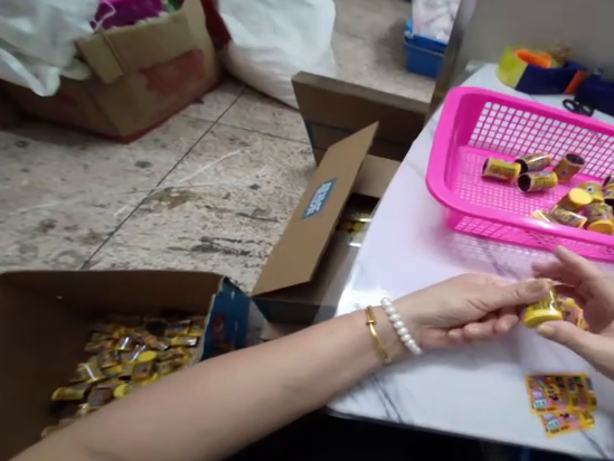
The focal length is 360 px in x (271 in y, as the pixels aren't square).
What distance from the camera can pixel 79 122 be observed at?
1.46 meters

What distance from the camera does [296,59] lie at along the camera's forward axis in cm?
147.5

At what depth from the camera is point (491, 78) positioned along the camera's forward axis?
23.68 inches

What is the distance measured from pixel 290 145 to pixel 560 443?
4.679 ft

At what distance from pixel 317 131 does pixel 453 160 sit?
711 mm

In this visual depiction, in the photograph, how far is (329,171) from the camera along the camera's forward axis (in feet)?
2.76

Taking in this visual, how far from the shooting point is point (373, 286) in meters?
0.36

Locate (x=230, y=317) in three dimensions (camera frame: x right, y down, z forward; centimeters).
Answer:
(-14.0, 23.1, 83.3)

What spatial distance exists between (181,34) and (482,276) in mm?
1371

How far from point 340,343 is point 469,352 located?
127 millimetres

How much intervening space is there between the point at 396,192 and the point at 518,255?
0.558 feet

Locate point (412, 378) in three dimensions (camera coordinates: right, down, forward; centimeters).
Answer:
(8.1, 16.7, 29.2)

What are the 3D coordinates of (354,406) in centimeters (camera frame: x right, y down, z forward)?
(3.2, 18.5, 28.7)

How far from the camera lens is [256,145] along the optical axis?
1.50 meters

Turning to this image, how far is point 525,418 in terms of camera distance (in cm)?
25.5

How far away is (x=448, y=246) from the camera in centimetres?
37.5

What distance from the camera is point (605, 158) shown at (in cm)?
41.2
